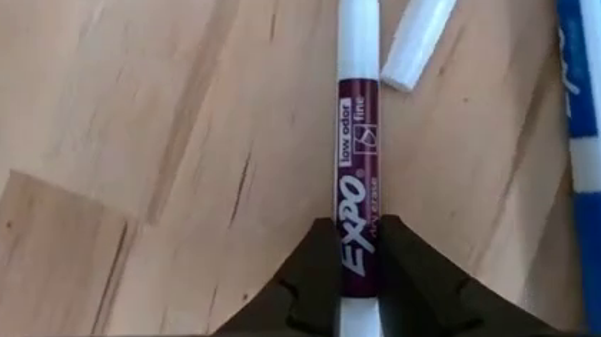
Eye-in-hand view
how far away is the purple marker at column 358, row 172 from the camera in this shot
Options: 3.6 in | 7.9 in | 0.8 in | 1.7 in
3.6 in
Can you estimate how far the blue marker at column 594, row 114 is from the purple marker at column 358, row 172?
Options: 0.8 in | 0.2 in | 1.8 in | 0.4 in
1.8 in
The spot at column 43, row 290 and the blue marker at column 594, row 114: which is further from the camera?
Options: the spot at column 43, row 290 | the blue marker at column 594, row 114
the spot at column 43, row 290
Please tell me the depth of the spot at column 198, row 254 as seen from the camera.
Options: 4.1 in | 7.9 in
4.1 in
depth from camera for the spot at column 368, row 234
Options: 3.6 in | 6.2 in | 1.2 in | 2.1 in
3.6 in
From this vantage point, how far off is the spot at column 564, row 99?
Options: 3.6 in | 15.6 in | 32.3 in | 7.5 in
3.6 in
